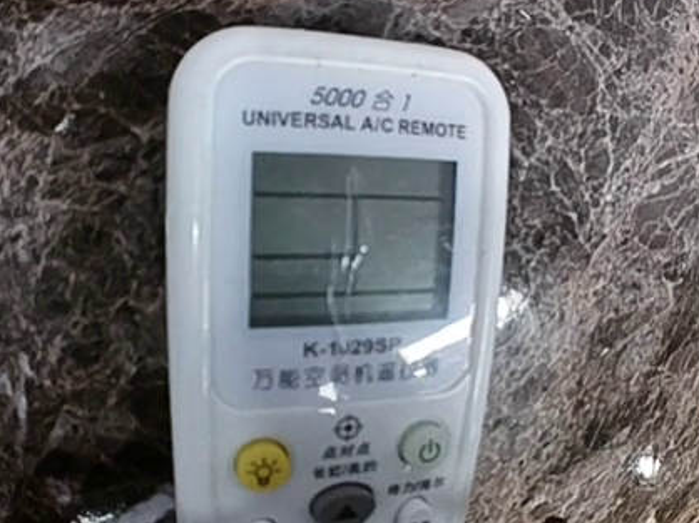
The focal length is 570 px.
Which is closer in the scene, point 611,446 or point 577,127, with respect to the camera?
point 577,127

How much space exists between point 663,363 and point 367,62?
11.6 cm

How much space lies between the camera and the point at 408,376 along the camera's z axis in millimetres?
81

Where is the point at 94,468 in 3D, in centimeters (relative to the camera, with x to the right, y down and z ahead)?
(-4.5, 3.7, 9.0)

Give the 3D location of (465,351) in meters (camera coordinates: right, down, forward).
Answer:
(0.018, 0.013, 0.084)

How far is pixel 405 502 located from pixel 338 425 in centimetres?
2.0

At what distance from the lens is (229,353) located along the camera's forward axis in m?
0.072

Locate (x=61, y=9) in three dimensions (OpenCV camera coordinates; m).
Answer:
(-0.044, -0.040, 0.076)

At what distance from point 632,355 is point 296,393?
0.096m

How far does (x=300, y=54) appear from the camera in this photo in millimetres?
69

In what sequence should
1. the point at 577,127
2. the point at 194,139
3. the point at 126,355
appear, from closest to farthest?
the point at 194,139, the point at 126,355, the point at 577,127

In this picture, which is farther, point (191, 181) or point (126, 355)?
point (126, 355)

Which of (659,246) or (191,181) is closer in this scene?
(191,181)

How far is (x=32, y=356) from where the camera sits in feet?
0.274

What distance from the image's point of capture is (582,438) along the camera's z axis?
13.0 cm

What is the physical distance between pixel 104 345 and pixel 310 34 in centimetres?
5.9

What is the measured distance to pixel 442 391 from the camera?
84 millimetres

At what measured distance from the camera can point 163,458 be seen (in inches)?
3.71

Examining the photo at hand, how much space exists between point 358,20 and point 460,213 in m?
0.039

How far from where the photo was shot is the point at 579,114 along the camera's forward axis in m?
0.113

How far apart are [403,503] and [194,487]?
3.3 cm

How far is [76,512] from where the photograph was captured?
9.0 cm

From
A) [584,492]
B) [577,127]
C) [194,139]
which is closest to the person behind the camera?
[194,139]
